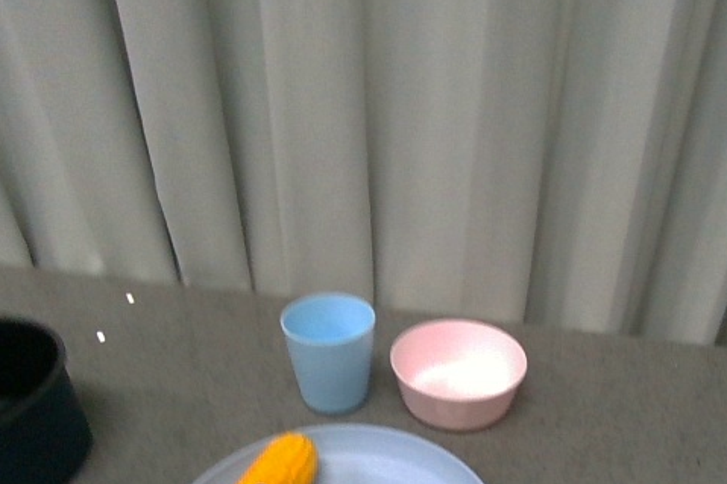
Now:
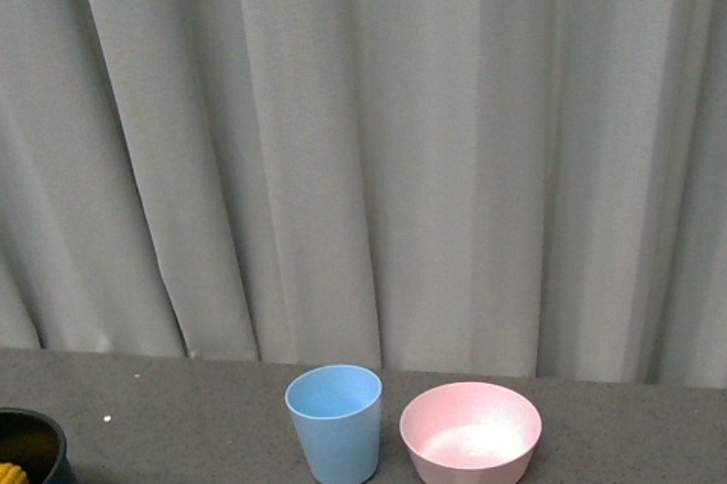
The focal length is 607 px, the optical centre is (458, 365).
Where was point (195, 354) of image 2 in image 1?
[188, 280]
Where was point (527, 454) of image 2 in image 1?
[511, 391]
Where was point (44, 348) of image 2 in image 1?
[36, 267]
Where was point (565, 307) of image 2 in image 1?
[557, 256]
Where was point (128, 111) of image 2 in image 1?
[131, 25]
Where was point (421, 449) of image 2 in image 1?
[410, 379]
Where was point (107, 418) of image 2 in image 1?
[100, 336]
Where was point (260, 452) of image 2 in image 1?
[252, 377]
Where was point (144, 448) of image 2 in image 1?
[138, 367]
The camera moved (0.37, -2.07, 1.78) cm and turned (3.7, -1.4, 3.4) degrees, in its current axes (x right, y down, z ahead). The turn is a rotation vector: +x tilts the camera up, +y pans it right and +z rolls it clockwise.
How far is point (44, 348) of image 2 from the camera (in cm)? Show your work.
Match in image 1: (36, 267)
Lens distortion: small
With the camera's turn undone = (36, 267) rotated by (-3.7, 1.4, -3.4) degrees = (57, 332)
Parallax in y = 332 - 348 = -16 px
Pixels from centre = 332 - 365 = -33 px
Depth = (focal length * move down - pixels from centre * move ahead) / parallax = (607 * (-2.07) - (-33) * 1.78) / (-16) = (-1256.49 - (-58.74)) / (-16) = -1197.75 / (-16) = 74.9 cm
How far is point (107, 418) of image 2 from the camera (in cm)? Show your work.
Match in image 1: (100, 336)
Lens distortion: small
With the camera's turn undone = (100, 336) rotated by (-3.7, 1.4, -3.4) degrees = (120, 396)
Parallax in y = 396 - 418 = -22 px
Pixels from centre = 396 - 365 = 31 px
Depth = (focal length * move down - pixels from centre * move ahead) / parallax = (607 * (-2.07) - 31 * 1.78) / (-22) = (-1256.49 - 55.18) / (-22) = -1311.67 / (-22) = 59.6 cm
